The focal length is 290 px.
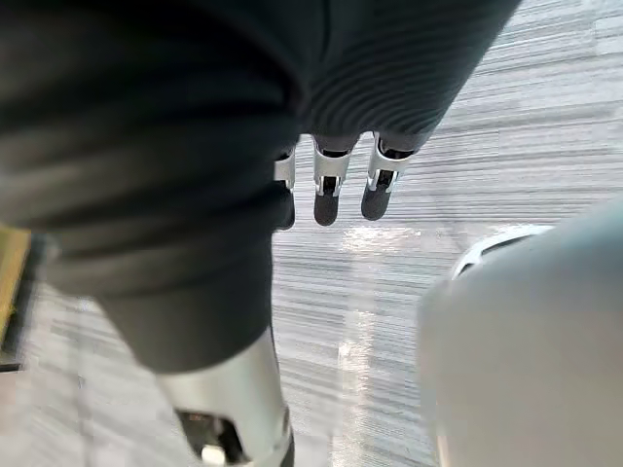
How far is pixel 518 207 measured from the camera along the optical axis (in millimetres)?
491

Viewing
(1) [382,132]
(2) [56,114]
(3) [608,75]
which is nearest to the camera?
(2) [56,114]

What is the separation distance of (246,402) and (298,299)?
579 millimetres

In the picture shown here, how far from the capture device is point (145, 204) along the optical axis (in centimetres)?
4.7

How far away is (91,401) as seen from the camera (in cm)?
87.1

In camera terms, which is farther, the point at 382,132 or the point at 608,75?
the point at 608,75

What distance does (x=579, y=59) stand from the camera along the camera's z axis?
19.16 inches

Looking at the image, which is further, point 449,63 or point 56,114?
point 449,63

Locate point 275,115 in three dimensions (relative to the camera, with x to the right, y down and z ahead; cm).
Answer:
(-0.6, -2.5, 5.7)

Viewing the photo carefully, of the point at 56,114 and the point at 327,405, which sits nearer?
the point at 56,114

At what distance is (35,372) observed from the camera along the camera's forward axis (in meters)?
1.011

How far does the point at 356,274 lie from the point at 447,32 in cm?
54.8

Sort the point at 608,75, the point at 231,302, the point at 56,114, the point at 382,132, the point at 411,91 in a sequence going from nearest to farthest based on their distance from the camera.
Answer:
1. the point at 56,114
2. the point at 231,302
3. the point at 411,91
4. the point at 382,132
5. the point at 608,75

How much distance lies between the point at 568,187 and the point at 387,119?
21.28 inches

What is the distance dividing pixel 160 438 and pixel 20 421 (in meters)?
0.683

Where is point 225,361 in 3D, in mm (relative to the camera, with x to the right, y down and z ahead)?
(-17, 25, 64)

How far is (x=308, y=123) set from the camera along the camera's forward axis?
0.091m

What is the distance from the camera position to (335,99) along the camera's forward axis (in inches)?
3.15

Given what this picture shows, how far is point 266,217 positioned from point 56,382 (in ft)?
4.196

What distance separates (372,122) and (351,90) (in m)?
0.019

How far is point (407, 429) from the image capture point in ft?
1.662

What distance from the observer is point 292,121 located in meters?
0.062

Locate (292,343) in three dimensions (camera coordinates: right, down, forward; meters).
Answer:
(-0.028, 0.210, 0.629)
